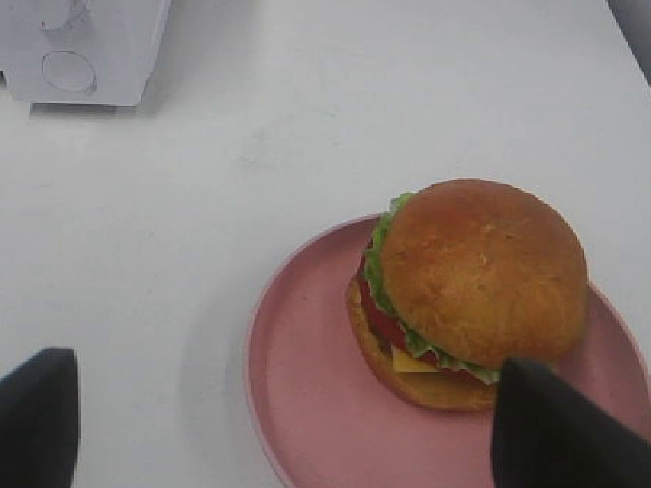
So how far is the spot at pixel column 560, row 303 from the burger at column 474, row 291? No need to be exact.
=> around 4 centimetres
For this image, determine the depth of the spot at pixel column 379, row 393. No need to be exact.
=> around 37 centimetres
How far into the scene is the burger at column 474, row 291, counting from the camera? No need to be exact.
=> around 32 centimetres
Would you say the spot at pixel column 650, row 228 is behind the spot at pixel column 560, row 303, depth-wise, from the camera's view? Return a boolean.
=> true
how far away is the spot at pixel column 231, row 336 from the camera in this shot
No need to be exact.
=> around 40 centimetres
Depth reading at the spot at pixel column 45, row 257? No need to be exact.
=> around 43 centimetres
